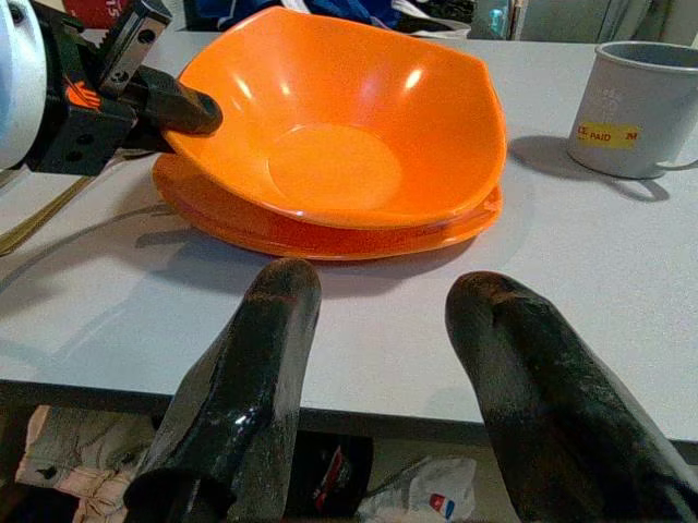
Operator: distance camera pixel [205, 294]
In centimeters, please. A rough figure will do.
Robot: Pixel [205, 294] sits about 21 centimeters away.
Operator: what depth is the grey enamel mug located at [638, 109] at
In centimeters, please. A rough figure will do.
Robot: About 29 centimeters from the camera.
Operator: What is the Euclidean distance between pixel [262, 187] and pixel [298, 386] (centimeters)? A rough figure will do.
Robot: It comes to 18 centimeters.
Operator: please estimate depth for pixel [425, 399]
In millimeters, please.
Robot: Around 166 millimeters.
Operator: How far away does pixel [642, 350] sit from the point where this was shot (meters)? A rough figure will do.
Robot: Depth: 0.19 meters.
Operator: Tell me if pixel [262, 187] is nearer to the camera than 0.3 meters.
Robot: Yes
